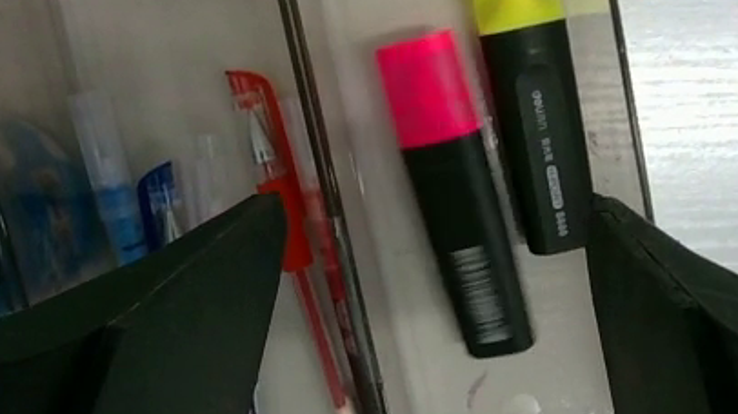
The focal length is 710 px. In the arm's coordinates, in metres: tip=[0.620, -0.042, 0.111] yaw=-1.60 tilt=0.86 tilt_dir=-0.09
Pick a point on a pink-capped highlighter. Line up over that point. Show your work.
Pink-capped highlighter: pixel (424, 80)
Spot straight below the gripper: (422, 180)
Error right in the image ≈ 0.000 m
Error up in the image ≈ 0.030 m
Image right, in the arm's axes = (cos(yaw), sin(yaw)) = (cos(-1.60), sin(-1.60)) = (-0.029, -1.000)
Image up, in the arm's axes = (-sin(yaw), cos(yaw)) = (1.000, -0.029)
Move = error right · image right + error up · image up = 0.000 · (-0.029, -1.000) + 0.030 · (1.000, -0.029) = (0.030, -0.001) m
Target = tip + move = (0.620, -0.042) + (0.030, -0.001) = (0.650, -0.043) m
Length of the move = √(0.030² + (-0.001)²) = 0.030 m
Lined up before moving (within 0.02 m)? 0.030 ≥ 0.02, so no
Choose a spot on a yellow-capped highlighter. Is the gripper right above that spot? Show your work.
Yellow-capped highlighter: pixel (520, 22)
Spot straight below the gripper: (422, 180)
Error right in the image ≈ 0.030 m
Error up in the image ≈ 0.047 m
Image right, in the arm's axes = (cos(yaw), sin(yaw)) = (cos(-1.60), sin(-1.60)) = (-0.029, -1.000)
Image up, in the arm's axes = (-sin(yaw), cos(yaw)) = (1.000, -0.029)
Move = error right · image right + error up · image up = 0.030 · (-0.029, -1.000) + 0.047 · (1.000, -0.029) = (0.046, -0.031) m
Target = tip + move = (0.620, -0.042) + (0.046, -0.031) = (0.666, -0.073) m
Length of the move = √(0.046² + (-0.031)²) = 0.055 m
Lined up (within 0.02 m)? 0.055 ≥ 0.02, so no
